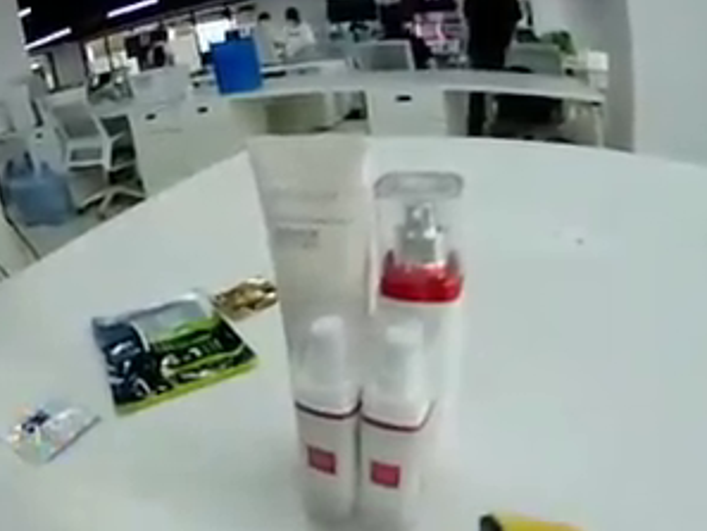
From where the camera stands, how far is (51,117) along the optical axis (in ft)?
10.281

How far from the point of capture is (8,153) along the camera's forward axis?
10.290 ft

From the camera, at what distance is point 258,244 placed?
0.605m

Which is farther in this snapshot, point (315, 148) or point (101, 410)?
point (101, 410)

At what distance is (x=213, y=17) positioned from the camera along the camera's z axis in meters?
4.863

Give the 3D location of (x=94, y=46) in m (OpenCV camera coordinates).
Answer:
(-2.633, -2.491, 4.562)

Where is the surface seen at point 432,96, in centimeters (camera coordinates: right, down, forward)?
(41.4, -80.0, 230.9)

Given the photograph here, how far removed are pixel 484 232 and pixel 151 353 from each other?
0.410 m

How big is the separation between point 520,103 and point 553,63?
0.603 metres

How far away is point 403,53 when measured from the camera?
11.380ft

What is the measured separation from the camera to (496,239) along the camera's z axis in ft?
1.899

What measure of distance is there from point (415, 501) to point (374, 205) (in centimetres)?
13.8

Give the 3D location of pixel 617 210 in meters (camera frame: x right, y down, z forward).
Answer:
(0.398, -0.085, 0.663)

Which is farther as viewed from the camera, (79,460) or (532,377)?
(532,377)

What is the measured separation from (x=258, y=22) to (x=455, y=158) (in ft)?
15.944

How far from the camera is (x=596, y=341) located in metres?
0.383

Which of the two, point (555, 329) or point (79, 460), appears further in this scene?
point (555, 329)

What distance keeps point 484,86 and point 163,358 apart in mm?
2395

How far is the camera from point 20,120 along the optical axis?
3322 mm

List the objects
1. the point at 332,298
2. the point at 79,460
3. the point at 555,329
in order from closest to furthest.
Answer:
1. the point at 332,298
2. the point at 79,460
3. the point at 555,329

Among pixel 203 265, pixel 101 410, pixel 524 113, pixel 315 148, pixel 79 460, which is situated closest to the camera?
pixel 315 148

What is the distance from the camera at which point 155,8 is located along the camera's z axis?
4650 mm

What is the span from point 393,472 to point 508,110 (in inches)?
120.72
